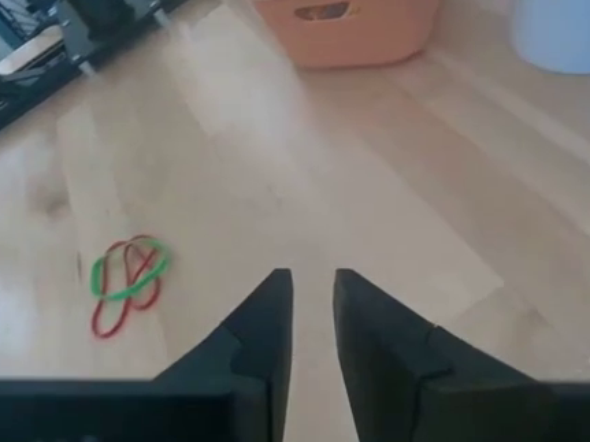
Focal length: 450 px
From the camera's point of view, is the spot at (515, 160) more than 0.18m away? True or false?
True.
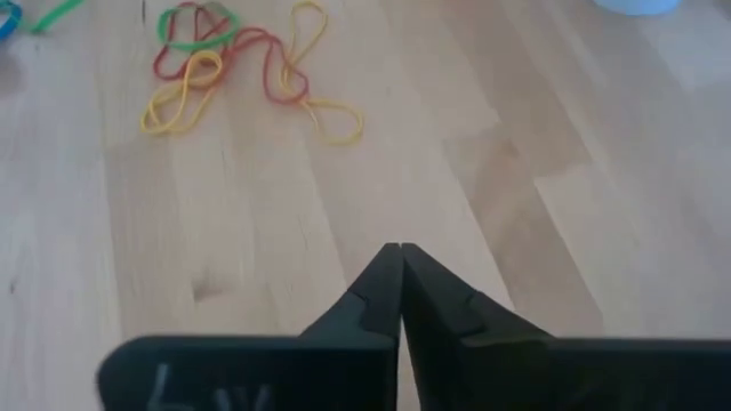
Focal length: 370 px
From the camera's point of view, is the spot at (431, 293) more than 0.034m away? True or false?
True.
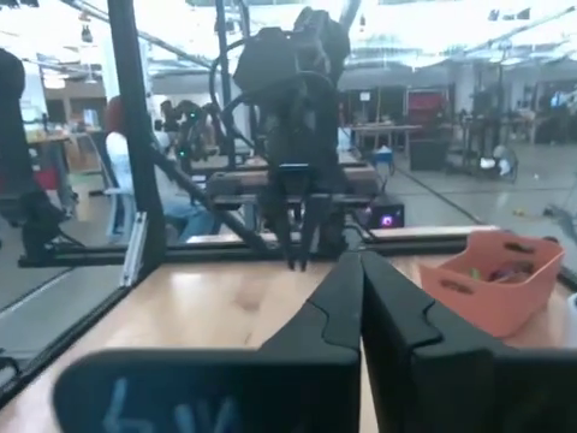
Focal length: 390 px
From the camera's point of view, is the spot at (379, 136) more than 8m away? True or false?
False.
